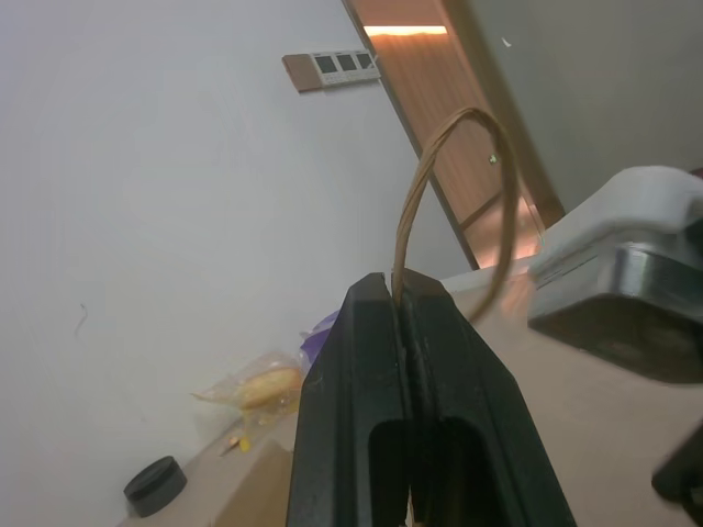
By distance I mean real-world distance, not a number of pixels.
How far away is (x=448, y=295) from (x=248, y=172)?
2.701 feet

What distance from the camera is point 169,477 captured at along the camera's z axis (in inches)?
21.53

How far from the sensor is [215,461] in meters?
0.592

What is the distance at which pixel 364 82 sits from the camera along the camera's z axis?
3.936ft

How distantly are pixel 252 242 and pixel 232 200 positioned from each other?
8.6 cm

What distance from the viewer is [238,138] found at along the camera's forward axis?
855 millimetres

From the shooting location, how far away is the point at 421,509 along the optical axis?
6.7 centimetres

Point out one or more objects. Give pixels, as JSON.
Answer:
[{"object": "twisted tan cord handle", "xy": [413, 200]}]

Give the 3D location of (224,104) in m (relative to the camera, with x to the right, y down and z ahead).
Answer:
(-0.251, -0.309, 0.855)

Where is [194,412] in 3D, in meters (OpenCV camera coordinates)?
(-0.241, 0.232, 0.662)

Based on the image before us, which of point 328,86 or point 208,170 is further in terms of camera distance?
point 328,86

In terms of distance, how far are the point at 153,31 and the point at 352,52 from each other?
54.5cm

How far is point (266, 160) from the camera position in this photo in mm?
885

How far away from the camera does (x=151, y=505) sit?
1.749 ft

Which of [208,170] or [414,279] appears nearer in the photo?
[414,279]

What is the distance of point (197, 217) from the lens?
0.775 metres

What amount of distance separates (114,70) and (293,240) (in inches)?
17.37

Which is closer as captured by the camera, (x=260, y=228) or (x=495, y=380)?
(x=495, y=380)
